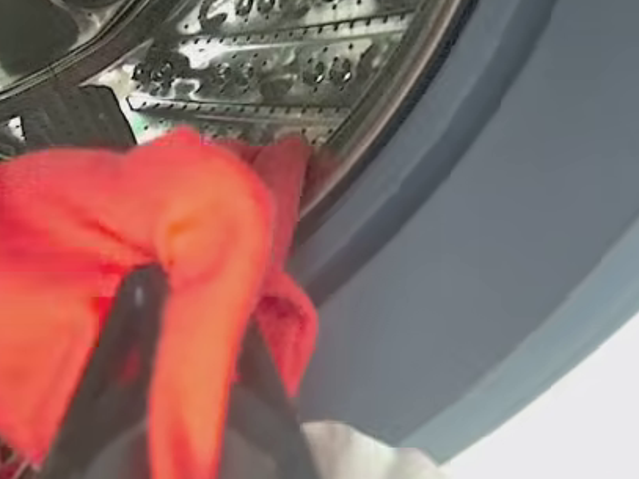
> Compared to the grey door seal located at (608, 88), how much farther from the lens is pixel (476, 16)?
35 millimetres.
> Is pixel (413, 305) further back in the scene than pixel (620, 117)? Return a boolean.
True
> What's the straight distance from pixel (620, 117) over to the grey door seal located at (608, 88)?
About 6 millimetres, straight-line.
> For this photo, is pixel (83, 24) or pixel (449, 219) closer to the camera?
I'd say pixel (449, 219).
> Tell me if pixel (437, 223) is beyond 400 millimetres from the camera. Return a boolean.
False
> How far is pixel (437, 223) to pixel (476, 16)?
~54 millimetres
